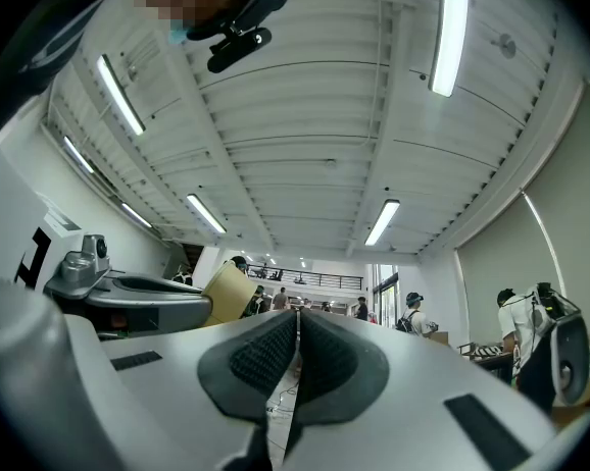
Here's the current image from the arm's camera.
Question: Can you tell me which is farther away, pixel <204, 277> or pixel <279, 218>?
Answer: Pixel <204, 277>

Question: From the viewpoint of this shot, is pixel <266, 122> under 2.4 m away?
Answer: Yes

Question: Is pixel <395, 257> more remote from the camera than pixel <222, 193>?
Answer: Yes

